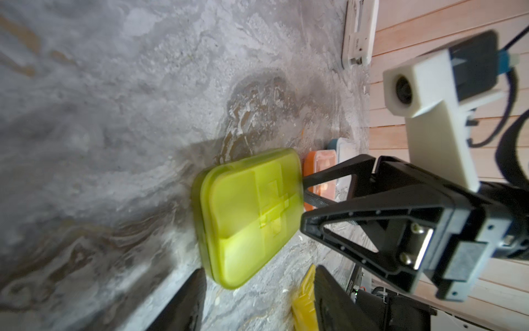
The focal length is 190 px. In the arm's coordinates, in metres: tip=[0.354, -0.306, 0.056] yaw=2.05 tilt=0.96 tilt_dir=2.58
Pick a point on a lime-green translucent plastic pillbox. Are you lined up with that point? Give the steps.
Lime-green translucent plastic pillbox: at (246, 218)
Going straight down, the gripper lands at: (235, 262)
Error right in the image ≈ 0.007 m
Error up in the image ≈ 0.022 m
Image right, in the arm's axes = (cos(yaw), sin(yaw)) = (cos(2.05), sin(2.05)) = (-0.461, 0.887)
Image up, in the arm's axes = (-sin(yaw), cos(yaw)) = (-0.887, -0.461)
Move = error right × image right + error up × image up = 0.007 × (-0.461, 0.887) + 0.022 × (-0.887, -0.461) = (-0.023, -0.004) m
Target = tip + move = (0.354, -0.306) + (-0.023, -0.004) = (0.331, -0.310) m
Distance to move = √((-0.023)² + (-0.004)²) = 0.023 m
Lined up (within 0.02 m)? 0.023 ≥ 0.02, so no
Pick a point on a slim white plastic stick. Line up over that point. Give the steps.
Slim white plastic stick: at (359, 31)
Going straight down, the gripper lands at: (235, 262)
Error right in the image ≈ 0.241 m
Error up in the image ≈ 0.232 m
Image right, in the arm's axes = (cos(yaw), sin(yaw)) = (cos(2.05), sin(2.05)) = (-0.461, 0.887)
Image up, in the arm's axes = (-sin(yaw), cos(yaw)) = (-0.887, -0.461)
Move = error right × image right + error up × image up = 0.241 × (-0.461, 0.887) + 0.232 × (-0.887, -0.461) = (-0.317, 0.107) m
Target = tip + move = (0.354, -0.306) + (-0.317, 0.107) = (0.037, -0.199) m
Distance to move = √((-0.317)² + 0.107²) = 0.335 m
Lined up to begin with (within 0.02 m)? 0.335 ≥ 0.02, so no
